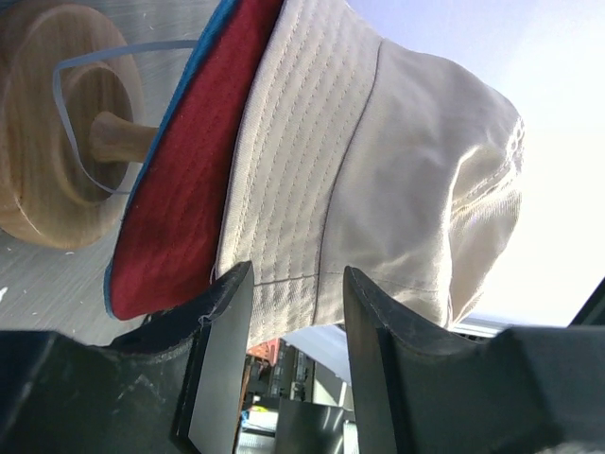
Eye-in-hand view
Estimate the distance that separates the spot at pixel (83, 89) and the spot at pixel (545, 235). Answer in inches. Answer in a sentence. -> The segment joining the spot at pixel (83, 89) and the spot at pixel (545, 235) has a length of 35.6 inches.
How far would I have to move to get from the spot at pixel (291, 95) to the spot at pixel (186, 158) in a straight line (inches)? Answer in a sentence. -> Going straight from the spot at pixel (291, 95) to the spot at pixel (186, 158) covers 2.0 inches.
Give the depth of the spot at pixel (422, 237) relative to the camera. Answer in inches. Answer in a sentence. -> From where the picture was taken, the spot at pixel (422, 237) is about 6.5 inches away.
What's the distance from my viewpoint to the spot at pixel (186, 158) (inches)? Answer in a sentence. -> The photo places the spot at pixel (186, 158) at a depth of 5.3 inches.
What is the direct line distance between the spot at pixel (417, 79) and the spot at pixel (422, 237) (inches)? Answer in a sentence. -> A string stretched from the spot at pixel (417, 79) to the spot at pixel (422, 237) would measure 3.0 inches.
